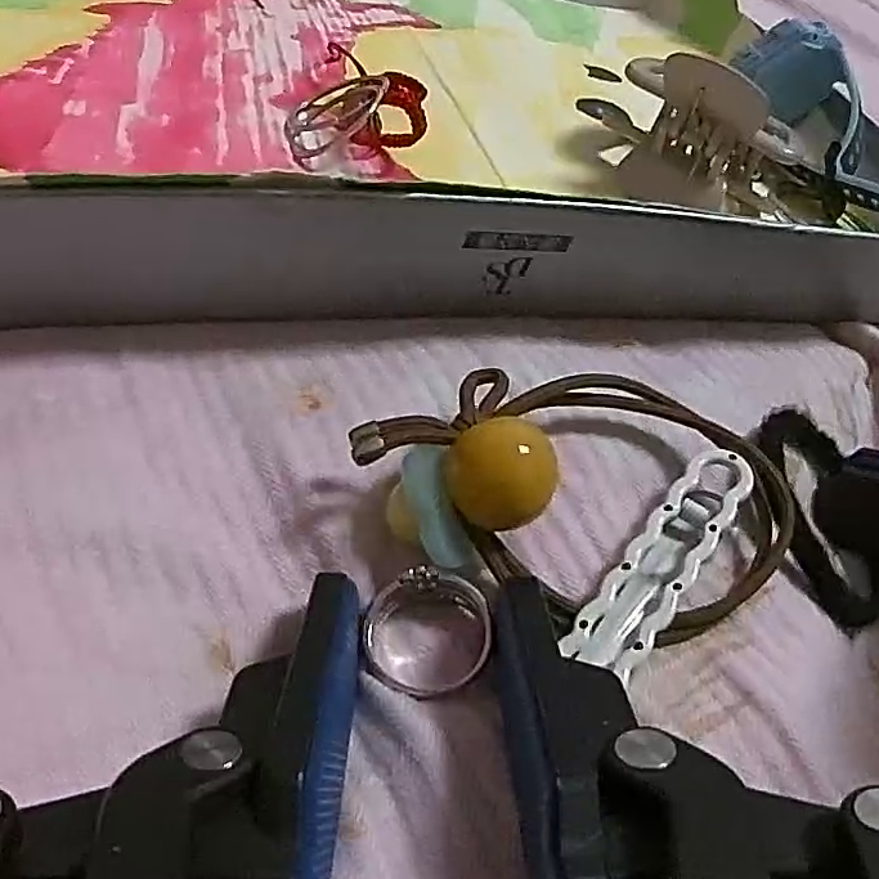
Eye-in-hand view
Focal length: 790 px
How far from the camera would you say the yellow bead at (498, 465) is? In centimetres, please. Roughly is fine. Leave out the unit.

12

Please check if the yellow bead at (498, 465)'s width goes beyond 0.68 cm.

Yes.

